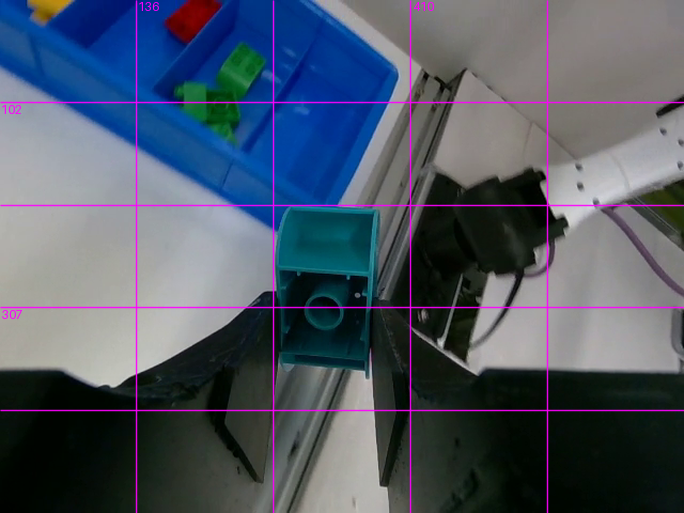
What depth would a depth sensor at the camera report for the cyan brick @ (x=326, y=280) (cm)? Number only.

14.1

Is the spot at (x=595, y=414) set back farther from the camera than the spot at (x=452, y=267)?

no

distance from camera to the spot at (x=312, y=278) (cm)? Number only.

14.6

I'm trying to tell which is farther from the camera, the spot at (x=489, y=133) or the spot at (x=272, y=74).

spot at (x=489, y=133)

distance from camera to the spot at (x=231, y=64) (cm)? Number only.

41.1

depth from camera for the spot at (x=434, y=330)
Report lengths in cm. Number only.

45.5

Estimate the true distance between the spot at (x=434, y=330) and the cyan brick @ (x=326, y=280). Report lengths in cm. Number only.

33.8

